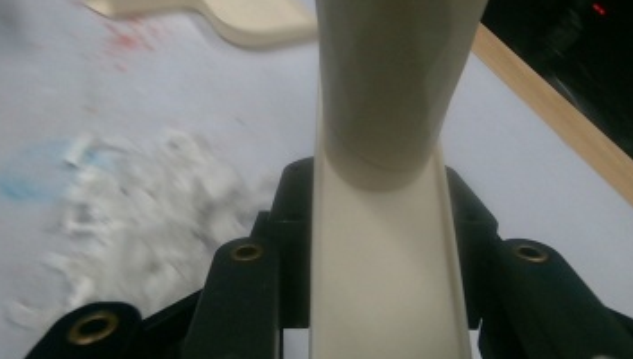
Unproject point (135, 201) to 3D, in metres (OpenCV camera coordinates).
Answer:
(-0.102, 0.013, 0.226)

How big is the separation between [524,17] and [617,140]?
2.069ft

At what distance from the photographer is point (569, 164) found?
331 millimetres

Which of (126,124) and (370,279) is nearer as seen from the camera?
(370,279)

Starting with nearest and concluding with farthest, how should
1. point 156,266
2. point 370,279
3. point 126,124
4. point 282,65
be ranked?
point 370,279
point 156,266
point 126,124
point 282,65

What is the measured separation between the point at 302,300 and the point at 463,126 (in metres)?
0.30

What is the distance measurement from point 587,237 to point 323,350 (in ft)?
0.97

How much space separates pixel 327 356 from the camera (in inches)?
2.61

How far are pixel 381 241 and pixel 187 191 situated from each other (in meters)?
0.18

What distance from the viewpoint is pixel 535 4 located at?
5.049 feet

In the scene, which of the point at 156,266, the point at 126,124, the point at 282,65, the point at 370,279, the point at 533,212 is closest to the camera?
the point at 370,279

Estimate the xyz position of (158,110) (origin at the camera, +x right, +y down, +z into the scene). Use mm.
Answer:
(-108, -48, 273)

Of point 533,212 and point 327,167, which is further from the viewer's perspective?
point 533,212

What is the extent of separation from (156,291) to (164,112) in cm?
13.0

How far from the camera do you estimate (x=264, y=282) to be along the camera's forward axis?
2.57 inches

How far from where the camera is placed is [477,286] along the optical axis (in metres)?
0.08

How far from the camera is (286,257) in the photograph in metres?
0.08

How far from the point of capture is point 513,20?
1598mm

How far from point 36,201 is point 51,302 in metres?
0.06

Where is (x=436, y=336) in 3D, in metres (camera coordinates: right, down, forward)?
(0.021, 0.028, 0.068)

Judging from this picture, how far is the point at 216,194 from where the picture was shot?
239mm

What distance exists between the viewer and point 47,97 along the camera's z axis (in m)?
0.26
